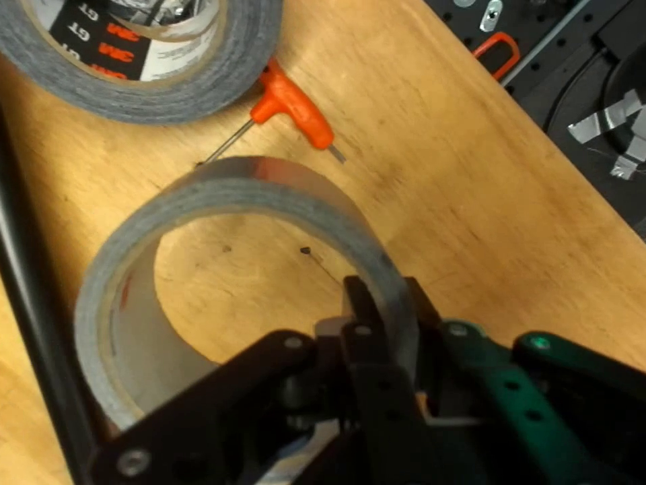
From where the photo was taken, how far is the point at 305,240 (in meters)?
0.296

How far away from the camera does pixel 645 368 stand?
31.3 centimetres

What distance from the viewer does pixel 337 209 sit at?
12.9 centimetres

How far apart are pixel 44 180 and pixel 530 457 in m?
0.299

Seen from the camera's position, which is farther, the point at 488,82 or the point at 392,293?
the point at 488,82

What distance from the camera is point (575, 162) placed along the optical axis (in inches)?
16.67

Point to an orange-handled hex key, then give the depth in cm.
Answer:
(295,110), 26.9 cm

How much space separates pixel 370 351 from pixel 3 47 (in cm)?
20.9

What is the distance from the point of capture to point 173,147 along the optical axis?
0.285 m

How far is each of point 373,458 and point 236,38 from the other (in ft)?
0.626

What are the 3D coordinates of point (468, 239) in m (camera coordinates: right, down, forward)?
(0.085, -0.002, 0.295)

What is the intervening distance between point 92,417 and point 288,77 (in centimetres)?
22.5

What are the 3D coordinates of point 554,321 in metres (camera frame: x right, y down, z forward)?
(0.138, 0.048, 0.306)

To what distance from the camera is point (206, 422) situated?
0.299 feet

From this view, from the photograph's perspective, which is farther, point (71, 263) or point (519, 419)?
point (71, 263)

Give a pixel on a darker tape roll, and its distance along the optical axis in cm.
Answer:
(130,100), 23.5 cm

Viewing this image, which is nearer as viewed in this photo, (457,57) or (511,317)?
(457,57)

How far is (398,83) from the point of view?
0.277m

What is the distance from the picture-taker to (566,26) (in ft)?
1.272
